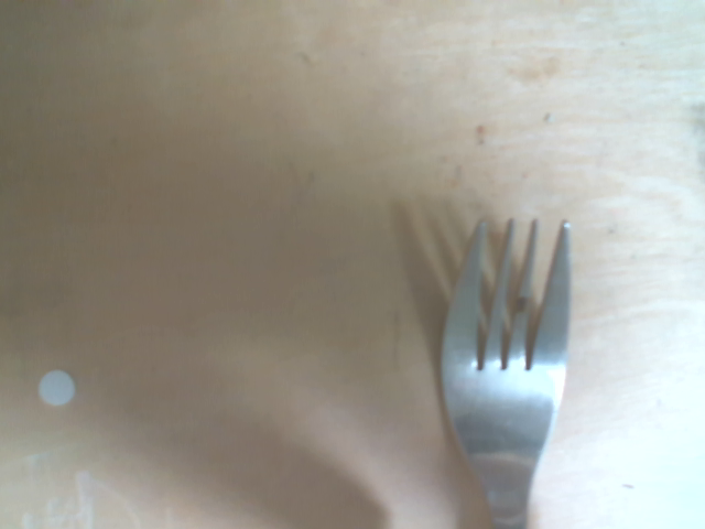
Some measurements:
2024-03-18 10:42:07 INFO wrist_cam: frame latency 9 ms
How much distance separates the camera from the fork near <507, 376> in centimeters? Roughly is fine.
The depth is 15 cm.
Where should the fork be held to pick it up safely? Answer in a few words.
By the handle, away from the tines
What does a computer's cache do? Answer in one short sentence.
A cache keeps recently or often used data close at hand so it can be reached faster.
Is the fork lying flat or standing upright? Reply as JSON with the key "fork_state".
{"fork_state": "lying flat"}
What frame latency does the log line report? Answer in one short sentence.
The log reports a frame latency of 9 ms.
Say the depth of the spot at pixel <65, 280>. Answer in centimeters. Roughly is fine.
It's about 15 cm away.
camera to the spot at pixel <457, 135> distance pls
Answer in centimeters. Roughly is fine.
The depth is 15 cm.
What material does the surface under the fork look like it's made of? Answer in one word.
Wood
